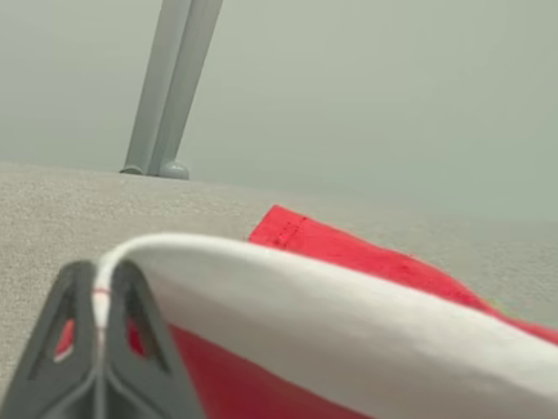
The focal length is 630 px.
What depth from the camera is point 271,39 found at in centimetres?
75.0

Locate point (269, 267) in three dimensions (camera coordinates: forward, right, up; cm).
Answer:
(10.1, -0.1, -0.9)

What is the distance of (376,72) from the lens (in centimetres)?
82.7

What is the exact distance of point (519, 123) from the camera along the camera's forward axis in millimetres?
947

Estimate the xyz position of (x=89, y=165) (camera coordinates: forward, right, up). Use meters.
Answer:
(0.720, -0.217, 0.054)

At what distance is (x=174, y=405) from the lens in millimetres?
73

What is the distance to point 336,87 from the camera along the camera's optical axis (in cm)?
81.5

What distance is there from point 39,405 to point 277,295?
44 millimetres

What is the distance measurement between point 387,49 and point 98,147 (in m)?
0.356

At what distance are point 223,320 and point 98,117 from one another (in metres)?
0.635

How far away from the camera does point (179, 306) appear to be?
0.104 m

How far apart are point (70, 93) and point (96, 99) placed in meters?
0.030

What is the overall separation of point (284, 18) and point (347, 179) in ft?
0.791

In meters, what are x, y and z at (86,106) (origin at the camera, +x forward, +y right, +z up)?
(0.685, -0.209, 0.118)

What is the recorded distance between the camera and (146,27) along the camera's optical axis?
0.671 meters

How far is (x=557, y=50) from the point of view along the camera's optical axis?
0.908m

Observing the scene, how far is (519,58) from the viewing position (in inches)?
35.23

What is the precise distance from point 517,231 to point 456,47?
14.32 inches
